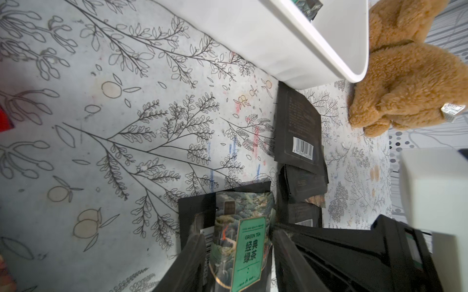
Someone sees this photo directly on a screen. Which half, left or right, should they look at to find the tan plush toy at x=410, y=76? right
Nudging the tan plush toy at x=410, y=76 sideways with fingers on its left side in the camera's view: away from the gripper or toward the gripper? away from the gripper
